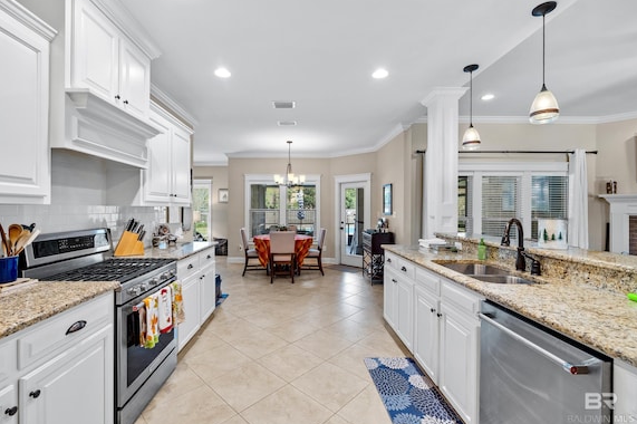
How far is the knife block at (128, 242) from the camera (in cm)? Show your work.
Opposite edges: (114, 250), (144, 250)
Real size ≈ 26.4 cm
Size in the image = 144 - 114 = 30 px
Focal length ≈ 270 px
Depth = focal length * real size / size in the image = 270 * 26.4 / 30 = 237.6 cm
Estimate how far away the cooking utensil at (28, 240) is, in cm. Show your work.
Opposite edges: (38, 229), (16, 253)
Real size ≈ 17.3 cm
Size in the image = sqrt((38 - 16)^2 + (253 - 229)^2) = 33 px
Depth = focal length * real size / size in the image = 270 * 17.3 / 33 = 141.5 cm
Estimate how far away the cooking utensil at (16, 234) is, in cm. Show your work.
Opposite edges: (17, 223), (10, 246)
Real size ≈ 12.6 cm
Size in the image = sqrt((17 - 10)^2 + (246 - 223)^2) = 24 px
Depth = focal length * real size / size in the image = 270 * 12.6 / 24 = 141.8 cm
